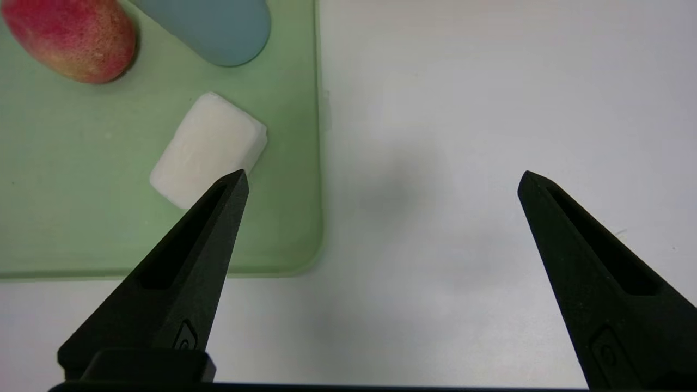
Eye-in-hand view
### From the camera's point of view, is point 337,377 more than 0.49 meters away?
No

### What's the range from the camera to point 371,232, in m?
0.264 meters

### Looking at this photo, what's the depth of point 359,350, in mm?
257 millimeters

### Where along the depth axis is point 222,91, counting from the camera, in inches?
11.5 inches

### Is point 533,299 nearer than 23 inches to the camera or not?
Yes

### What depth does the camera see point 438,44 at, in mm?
270 millimeters

